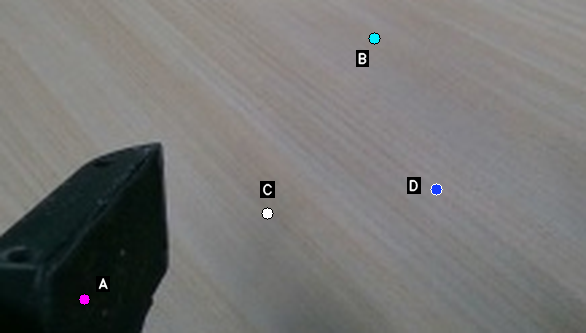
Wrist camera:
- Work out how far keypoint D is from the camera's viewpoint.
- 13 cm or so.
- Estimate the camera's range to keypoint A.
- Roughly 7 cm.
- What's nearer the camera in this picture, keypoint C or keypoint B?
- Looks like keypoint C.
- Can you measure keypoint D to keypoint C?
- The distance is about 4 cm.
